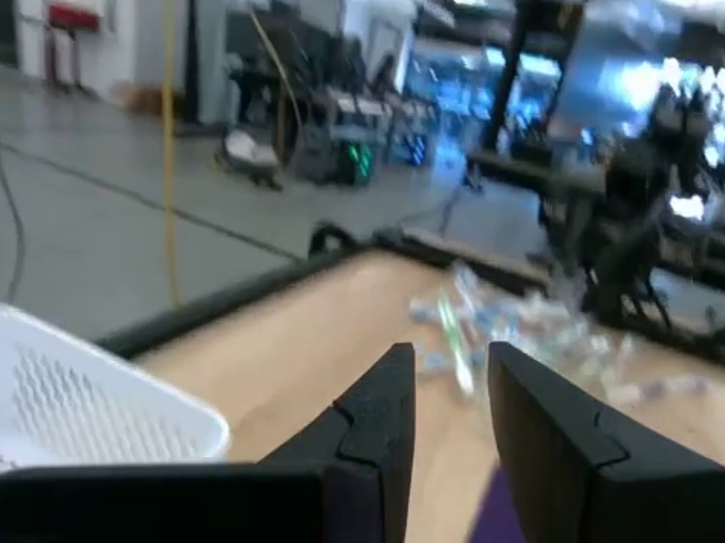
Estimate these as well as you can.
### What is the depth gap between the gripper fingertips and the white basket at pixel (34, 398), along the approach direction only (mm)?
151

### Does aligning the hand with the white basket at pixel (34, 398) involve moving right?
Nope.

